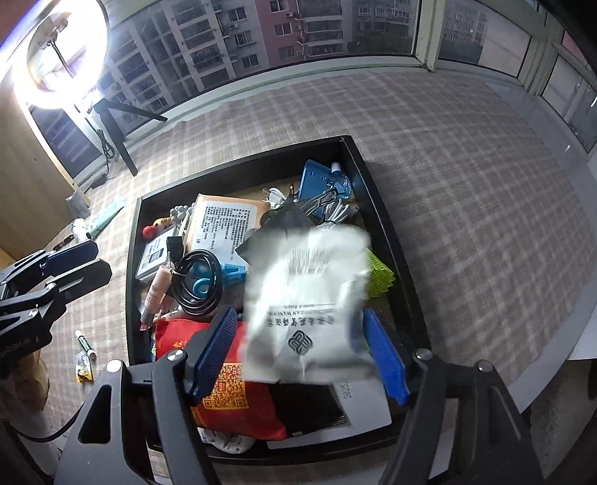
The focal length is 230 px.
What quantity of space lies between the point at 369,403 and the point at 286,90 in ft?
1.792

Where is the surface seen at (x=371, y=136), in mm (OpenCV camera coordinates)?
(116, -184, 332)

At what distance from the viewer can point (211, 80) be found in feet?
1.440

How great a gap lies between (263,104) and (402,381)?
0.488 m

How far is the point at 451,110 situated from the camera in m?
0.350

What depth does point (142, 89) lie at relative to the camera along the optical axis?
344mm

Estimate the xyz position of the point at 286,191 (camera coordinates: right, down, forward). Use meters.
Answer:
(-0.018, -0.076, 0.300)

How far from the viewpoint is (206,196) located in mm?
237

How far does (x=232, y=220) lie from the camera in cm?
22.8

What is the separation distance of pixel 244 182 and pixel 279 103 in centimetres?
22.0

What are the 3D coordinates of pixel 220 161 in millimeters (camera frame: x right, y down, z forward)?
(-132, -144, 345)

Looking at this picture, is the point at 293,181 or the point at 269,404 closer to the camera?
the point at 269,404

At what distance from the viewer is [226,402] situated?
0.128 m

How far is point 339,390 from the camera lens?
0.172 meters

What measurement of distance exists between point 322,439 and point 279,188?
0.301m

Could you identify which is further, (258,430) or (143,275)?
(143,275)

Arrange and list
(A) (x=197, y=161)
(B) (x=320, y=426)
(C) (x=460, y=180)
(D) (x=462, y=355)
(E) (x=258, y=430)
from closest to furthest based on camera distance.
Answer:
(E) (x=258, y=430) → (B) (x=320, y=426) → (D) (x=462, y=355) → (C) (x=460, y=180) → (A) (x=197, y=161)

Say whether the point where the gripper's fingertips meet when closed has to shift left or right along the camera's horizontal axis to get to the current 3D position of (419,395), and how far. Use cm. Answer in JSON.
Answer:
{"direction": "right", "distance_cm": 3.7}

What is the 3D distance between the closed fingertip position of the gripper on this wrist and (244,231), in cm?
12.3

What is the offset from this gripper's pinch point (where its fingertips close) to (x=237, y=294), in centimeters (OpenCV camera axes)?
(-5.8, 0.5, 7.1)

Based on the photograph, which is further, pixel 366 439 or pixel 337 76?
pixel 337 76

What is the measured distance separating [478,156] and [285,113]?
0.372m

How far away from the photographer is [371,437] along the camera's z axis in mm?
170

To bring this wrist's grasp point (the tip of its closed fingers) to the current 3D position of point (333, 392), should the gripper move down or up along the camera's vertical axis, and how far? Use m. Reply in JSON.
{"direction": "down", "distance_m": 0.090}

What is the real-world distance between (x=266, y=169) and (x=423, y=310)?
26.4 cm

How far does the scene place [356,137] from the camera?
0.334m

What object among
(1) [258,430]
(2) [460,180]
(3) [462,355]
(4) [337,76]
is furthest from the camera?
(4) [337,76]
